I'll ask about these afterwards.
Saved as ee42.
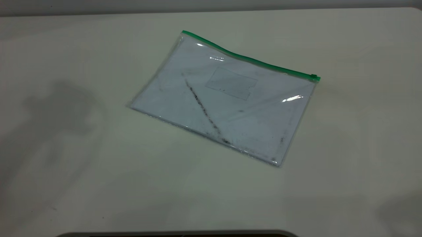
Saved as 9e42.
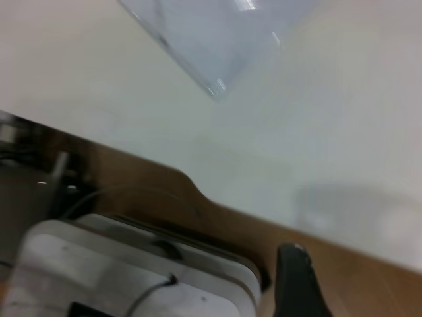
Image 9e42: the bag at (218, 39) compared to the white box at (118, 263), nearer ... the bag
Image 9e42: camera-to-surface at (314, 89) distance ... 0.48m
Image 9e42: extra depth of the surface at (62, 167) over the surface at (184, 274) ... 0.58m
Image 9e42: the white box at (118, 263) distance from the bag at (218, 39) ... 0.50m
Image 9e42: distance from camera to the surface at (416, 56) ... 0.46m
